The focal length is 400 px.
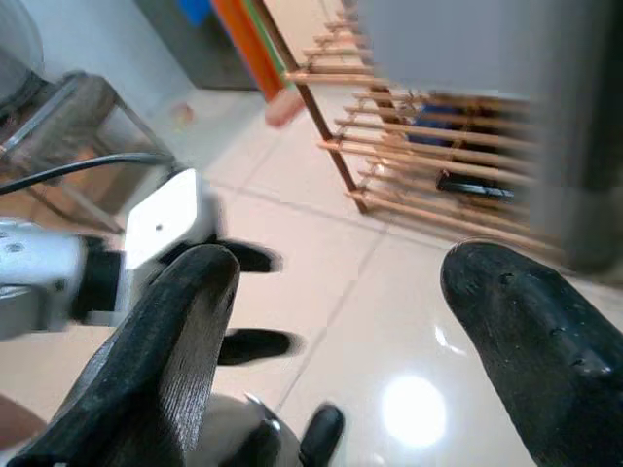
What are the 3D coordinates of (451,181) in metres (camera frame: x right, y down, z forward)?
(0.308, -0.107, 0.868)

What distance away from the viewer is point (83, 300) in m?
0.225

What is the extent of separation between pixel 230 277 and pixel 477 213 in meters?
0.874

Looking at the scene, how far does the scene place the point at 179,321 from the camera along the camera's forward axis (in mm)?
67

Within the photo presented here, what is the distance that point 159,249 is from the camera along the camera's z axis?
199 mm

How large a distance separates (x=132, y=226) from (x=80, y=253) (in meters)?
0.036

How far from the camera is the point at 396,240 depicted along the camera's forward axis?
93.1 centimetres

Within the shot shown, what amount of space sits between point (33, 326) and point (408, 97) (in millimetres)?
815

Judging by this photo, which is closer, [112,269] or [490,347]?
[490,347]

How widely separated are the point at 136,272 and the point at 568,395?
19.4 centimetres

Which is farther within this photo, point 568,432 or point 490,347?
point 490,347

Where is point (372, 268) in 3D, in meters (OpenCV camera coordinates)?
(0.141, 0.089, 0.915)

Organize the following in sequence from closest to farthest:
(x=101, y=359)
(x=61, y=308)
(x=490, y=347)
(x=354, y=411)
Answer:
(x=101, y=359)
(x=490, y=347)
(x=61, y=308)
(x=354, y=411)

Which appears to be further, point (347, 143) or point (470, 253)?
point (347, 143)

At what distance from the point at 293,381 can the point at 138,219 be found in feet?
2.310

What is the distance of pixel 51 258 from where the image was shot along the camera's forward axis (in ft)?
0.721

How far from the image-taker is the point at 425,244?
897mm

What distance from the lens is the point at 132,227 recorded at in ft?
0.736

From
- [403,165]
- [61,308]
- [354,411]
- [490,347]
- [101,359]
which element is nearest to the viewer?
[101,359]

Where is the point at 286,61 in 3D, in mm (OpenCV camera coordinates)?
(-51, -342, 799)

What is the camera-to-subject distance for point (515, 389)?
0.075 metres

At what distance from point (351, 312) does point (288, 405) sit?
234 mm

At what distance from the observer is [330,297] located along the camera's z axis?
3.005ft
